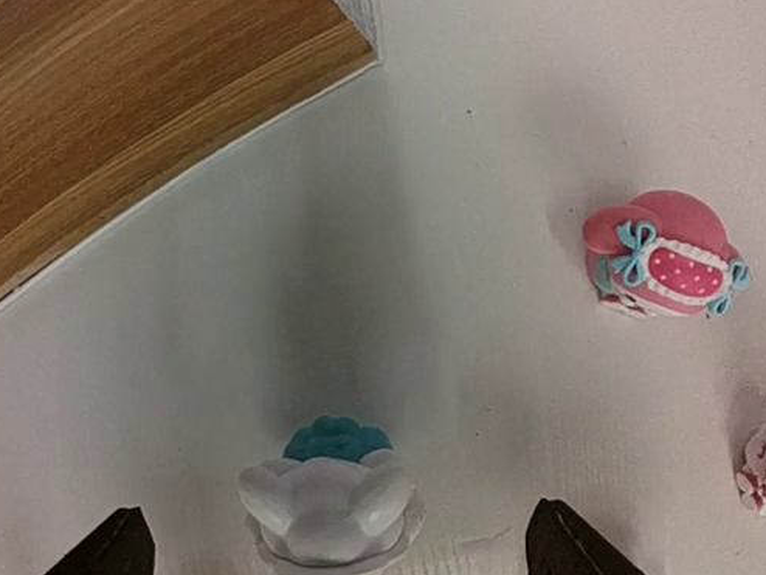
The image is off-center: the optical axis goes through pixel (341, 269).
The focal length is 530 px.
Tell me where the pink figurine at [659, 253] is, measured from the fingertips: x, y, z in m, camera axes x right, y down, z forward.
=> (0.092, -0.057, 0.041)
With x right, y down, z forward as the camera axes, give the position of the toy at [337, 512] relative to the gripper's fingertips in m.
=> (0.000, 0.007, 0.027)
